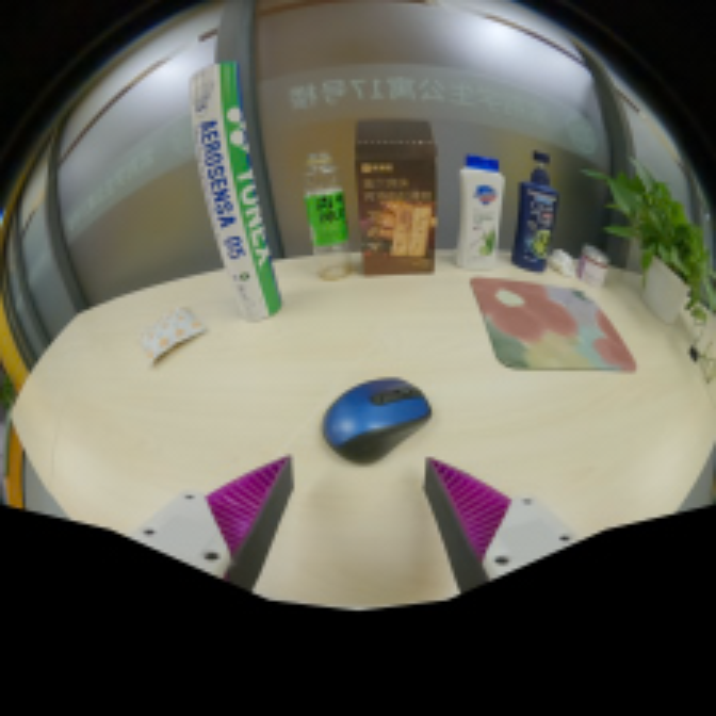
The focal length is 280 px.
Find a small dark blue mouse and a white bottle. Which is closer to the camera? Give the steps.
Small dark blue mouse: pixel (372, 420), depth ≈ 20.5 cm
White bottle: pixel (481, 180), depth ≈ 33.5 cm
Compare the depths: 20.5 < 33.5
Closer to the camera: small dark blue mouse
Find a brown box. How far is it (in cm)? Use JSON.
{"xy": [397, 171], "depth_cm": 32.5}
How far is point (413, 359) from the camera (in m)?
0.295
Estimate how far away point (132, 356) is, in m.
0.354
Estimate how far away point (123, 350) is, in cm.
37.4
